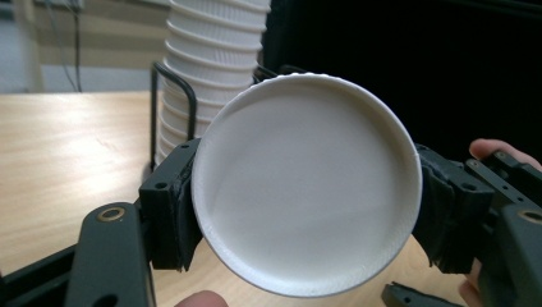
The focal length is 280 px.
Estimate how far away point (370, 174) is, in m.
0.09
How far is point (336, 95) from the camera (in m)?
0.08
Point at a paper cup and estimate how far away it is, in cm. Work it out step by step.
Pixel: (307, 169)
Opposite edges: (192, 185), (421, 185)
Apparent size = 421 - 192 = 229 px
Actual size ≈ 6.8 cm
Depth = focal length × actual size / apparent size = 280 × 6.8 / 229 = 8.3 cm
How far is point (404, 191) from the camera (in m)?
0.09
